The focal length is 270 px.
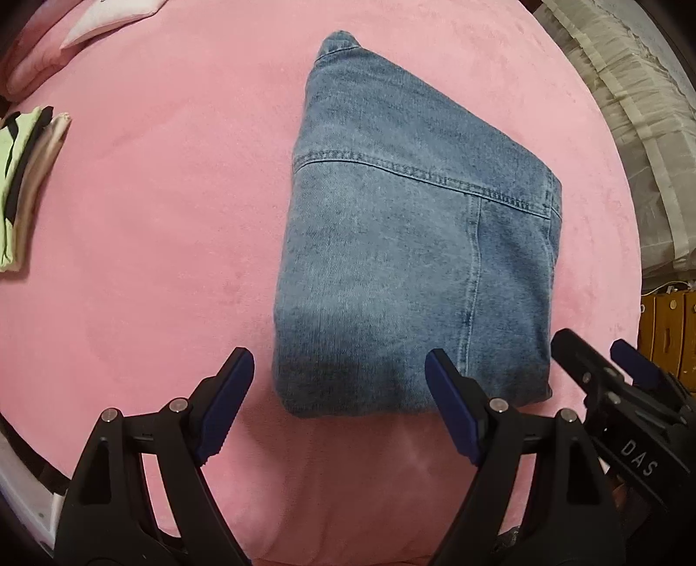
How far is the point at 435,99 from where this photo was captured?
0.239 meters

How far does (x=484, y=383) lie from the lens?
0.699 feet

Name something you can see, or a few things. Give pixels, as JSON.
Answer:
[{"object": "pink bedcover", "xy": [152, 227]}, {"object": "folded blue denim garment", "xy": [404, 243]}]

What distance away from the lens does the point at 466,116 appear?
24.0cm
